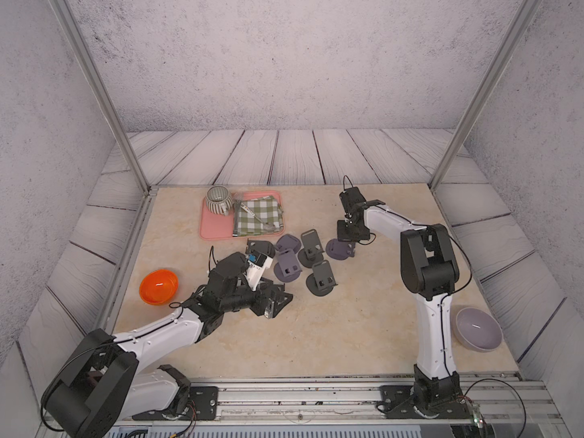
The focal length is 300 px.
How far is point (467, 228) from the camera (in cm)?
107.1
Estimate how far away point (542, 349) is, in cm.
78.4
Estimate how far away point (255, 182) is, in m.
1.271
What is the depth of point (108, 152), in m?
1.024
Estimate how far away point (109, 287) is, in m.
1.003
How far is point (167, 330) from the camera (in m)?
0.541
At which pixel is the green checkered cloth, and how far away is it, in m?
(268, 209), 1.144 m
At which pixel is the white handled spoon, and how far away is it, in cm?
(270, 227), 107.8 cm
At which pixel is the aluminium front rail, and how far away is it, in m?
(521, 407), 0.742 m
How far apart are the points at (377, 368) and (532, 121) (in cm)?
76.5
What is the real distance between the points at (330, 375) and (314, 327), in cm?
12.7
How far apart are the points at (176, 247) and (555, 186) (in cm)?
108.1
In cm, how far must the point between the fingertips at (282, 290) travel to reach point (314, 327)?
16.2
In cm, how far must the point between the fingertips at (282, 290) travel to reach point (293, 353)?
17.7
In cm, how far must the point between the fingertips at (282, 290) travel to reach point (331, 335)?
19.9
